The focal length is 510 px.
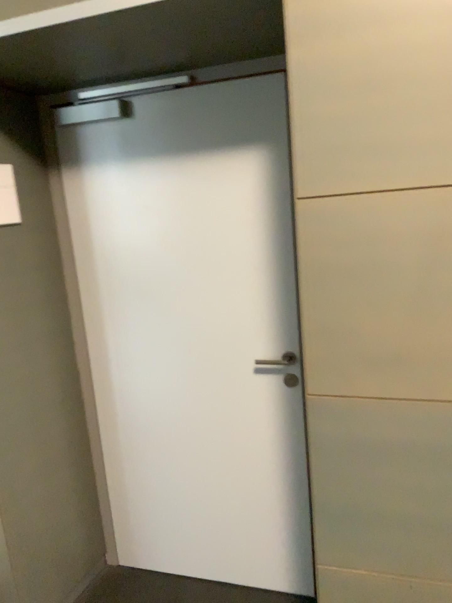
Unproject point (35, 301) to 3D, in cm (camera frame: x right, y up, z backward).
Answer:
(-71, -2, -189)

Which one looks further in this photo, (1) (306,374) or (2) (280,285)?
(2) (280,285)

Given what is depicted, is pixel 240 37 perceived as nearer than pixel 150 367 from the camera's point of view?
Yes

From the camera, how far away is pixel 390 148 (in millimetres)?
1138

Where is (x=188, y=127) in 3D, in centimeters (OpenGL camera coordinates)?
(-13, 59, -179)

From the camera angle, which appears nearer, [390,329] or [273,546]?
[390,329]

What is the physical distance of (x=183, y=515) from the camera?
7.06 ft

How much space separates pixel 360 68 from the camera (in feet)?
3.67

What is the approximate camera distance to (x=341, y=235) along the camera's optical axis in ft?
3.97

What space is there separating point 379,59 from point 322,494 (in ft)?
3.58

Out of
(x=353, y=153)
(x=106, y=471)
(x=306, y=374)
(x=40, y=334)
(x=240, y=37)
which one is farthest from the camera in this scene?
(x=106, y=471)

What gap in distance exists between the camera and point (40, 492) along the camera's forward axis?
1912 mm

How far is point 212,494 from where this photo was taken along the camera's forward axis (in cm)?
209

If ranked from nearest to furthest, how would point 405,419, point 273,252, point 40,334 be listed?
point 405,419 → point 273,252 → point 40,334

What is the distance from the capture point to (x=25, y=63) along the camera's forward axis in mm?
1562

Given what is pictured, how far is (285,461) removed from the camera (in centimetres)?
194

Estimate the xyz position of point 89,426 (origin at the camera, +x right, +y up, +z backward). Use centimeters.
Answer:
(-58, -56, -216)

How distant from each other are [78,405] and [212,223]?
952mm

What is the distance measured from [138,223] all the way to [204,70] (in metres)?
0.59

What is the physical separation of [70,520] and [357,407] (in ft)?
4.60

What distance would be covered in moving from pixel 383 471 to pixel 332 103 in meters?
0.91

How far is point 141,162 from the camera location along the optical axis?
187 cm

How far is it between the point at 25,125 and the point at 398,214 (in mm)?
1377
